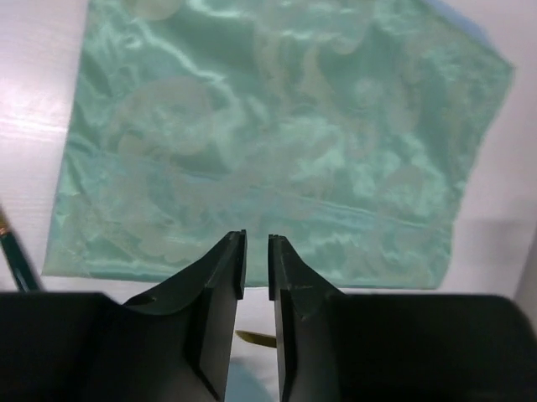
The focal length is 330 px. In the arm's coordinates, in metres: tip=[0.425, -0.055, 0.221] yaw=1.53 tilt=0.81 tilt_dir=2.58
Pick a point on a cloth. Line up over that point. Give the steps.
Cloth: at (325, 123)
Spot straight below the gripper: (167, 182)
Gap right in the image ≈ 0.182 m
Gap up in the image ≈ 0.060 m
Image right, in the arm's axes = (cos(yaw), sin(yaw)) = (cos(1.53), sin(1.53)) = (0.041, 0.999)
Image up, in the arm's axes = (-sin(yaw), cos(yaw)) = (-0.999, 0.041)
Move = gap right × image right + gap up × image up = 0.182 × (0.041, 0.999) + 0.060 × (-0.999, 0.041) = (-0.052, 0.184) m
Goal = tip + move = (0.425, -0.055) + (-0.052, 0.184) = (0.373, 0.129) m
Length of the move = √((-0.052)² + 0.184²) = 0.191 m
Already lined up (within 0.02 m)? 0.191 ≥ 0.02, so no
